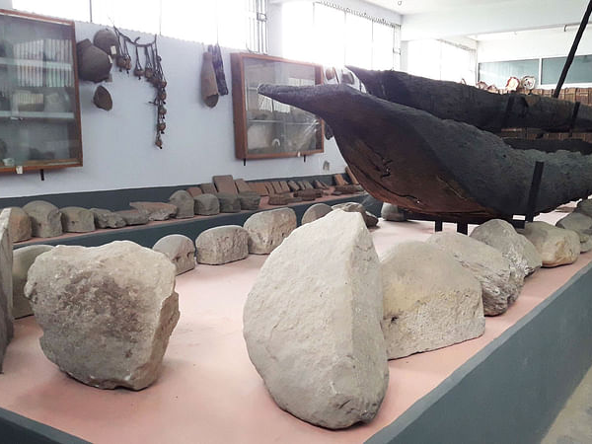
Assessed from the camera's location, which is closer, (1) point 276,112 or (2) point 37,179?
(2) point 37,179

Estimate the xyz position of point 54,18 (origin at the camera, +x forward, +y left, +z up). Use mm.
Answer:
(5605, 2263, 1911)

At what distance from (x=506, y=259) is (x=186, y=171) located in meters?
5.44

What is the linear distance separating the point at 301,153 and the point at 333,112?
6.75 metres

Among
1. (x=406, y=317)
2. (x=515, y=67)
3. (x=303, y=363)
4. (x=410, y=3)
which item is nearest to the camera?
(x=303, y=363)

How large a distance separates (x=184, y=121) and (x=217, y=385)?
600 cm

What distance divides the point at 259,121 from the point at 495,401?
6909 millimetres

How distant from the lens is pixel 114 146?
661 cm

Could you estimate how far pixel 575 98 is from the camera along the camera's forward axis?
52.0 feet

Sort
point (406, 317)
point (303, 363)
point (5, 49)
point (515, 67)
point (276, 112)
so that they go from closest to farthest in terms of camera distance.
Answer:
1. point (303, 363)
2. point (406, 317)
3. point (5, 49)
4. point (276, 112)
5. point (515, 67)

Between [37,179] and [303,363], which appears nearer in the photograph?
[303,363]

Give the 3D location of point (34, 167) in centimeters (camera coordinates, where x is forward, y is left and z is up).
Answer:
(557, 244, 51)

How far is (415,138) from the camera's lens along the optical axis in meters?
2.96

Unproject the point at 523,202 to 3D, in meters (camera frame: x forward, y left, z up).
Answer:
(3.74, -1.42, 0.12)

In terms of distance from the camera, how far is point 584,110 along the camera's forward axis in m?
5.83

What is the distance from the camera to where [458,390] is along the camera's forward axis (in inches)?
70.7

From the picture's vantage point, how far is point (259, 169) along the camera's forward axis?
8.84 m

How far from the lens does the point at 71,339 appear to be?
1.88m

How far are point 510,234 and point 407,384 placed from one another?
1.49 metres

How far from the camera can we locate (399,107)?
2.84 meters

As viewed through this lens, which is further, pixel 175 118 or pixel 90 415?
pixel 175 118

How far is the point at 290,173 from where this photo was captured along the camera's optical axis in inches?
376

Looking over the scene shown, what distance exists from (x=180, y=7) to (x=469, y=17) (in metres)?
6.94
